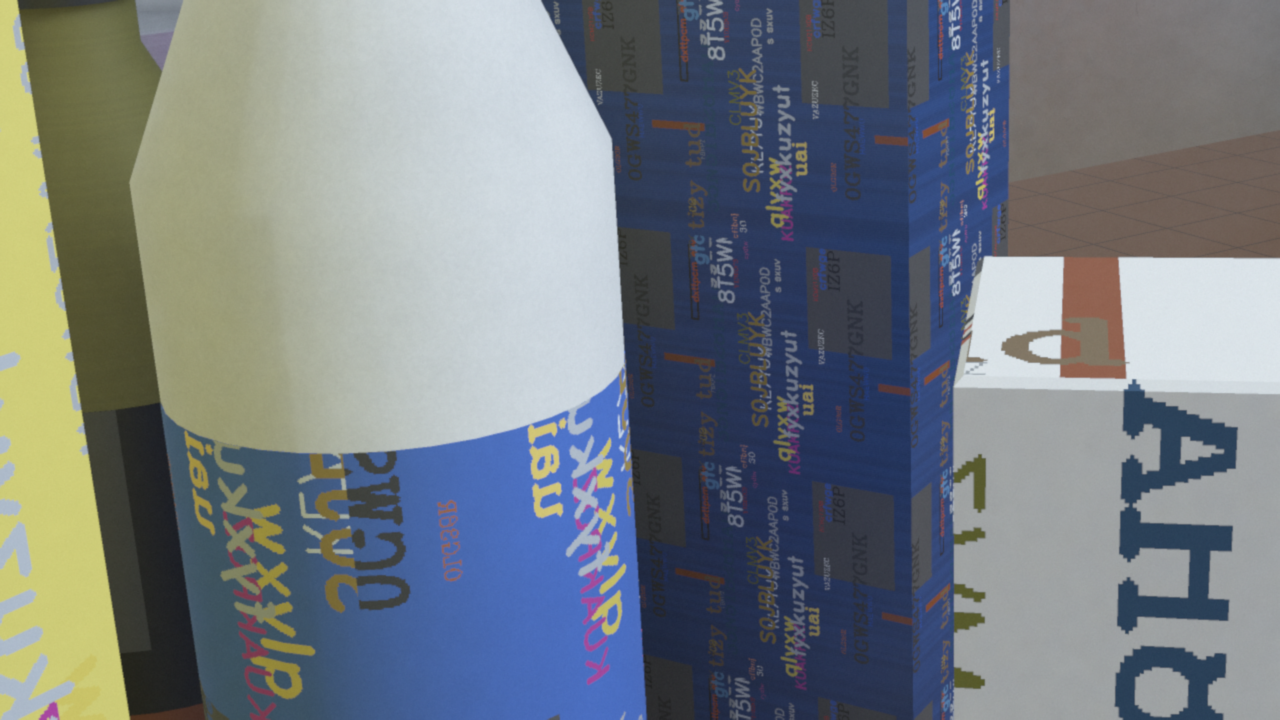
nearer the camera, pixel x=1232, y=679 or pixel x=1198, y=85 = pixel x=1232, y=679
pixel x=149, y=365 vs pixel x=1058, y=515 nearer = pixel x=1058, y=515
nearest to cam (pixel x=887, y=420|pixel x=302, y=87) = pixel x=302, y=87
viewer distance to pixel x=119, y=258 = 0.358 m
